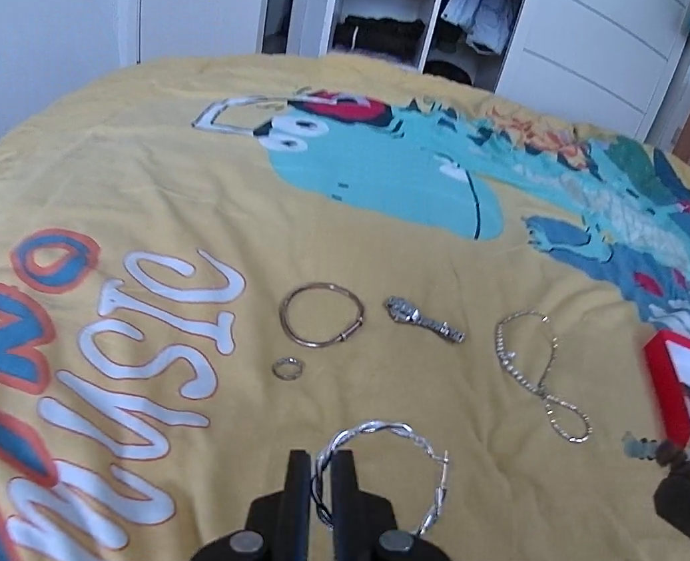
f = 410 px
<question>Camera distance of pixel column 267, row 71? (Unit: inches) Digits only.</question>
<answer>34.9</answer>
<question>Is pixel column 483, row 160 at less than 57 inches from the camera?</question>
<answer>Yes</answer>
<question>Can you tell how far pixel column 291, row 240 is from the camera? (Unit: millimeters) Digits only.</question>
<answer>394</answer>
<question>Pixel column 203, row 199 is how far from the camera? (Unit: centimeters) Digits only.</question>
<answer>41.2</answer>
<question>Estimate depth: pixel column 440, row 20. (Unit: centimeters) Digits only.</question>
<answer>128.8</answer>
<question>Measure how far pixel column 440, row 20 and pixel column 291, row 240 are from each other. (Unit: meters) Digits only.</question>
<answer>1.371</answer>
